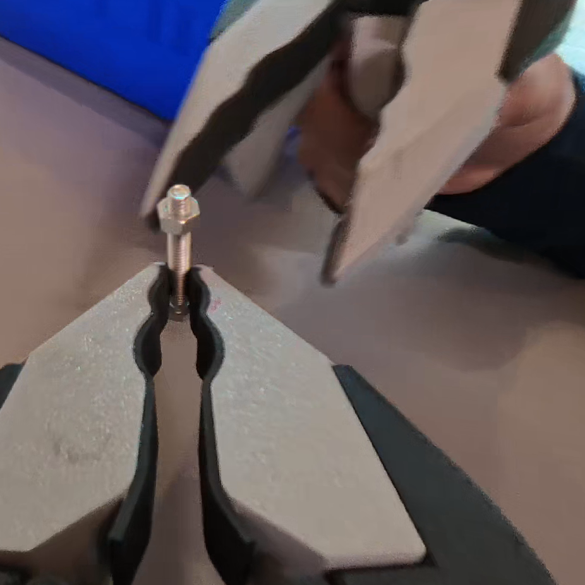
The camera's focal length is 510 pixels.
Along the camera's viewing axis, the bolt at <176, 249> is 4.9 inches out.
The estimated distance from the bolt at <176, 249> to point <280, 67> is 3.0 inches.
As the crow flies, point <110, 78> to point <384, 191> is 12.2 inches.
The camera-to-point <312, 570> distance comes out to 2.5 inches.
